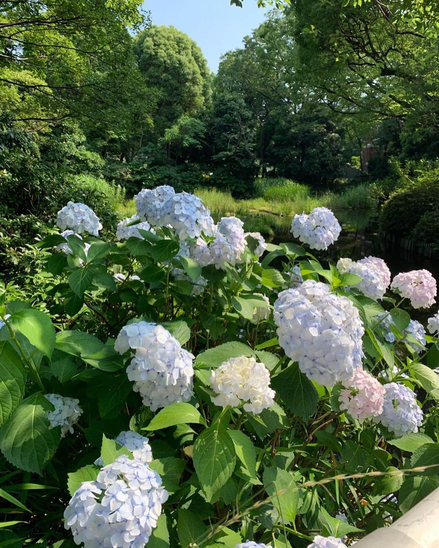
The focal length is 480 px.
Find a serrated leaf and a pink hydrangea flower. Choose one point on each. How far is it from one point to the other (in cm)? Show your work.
Serrated leaf: pixel (214, 458), depth ≈ 90.1 cm
Pink hydrangea flower: pixel (362, 396), depth ≈ 102.4 cm
Offset in the image plane ≈ 32.9 cm
Depth offset = 102.4 - 90.1 = 12.3 cm
Total distance = √(offset in the image plane² + depth offset²) = √(32.9² + 12.3²) = 35.1 cm
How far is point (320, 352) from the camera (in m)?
0.931
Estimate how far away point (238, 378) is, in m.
0.923
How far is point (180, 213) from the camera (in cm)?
108.5
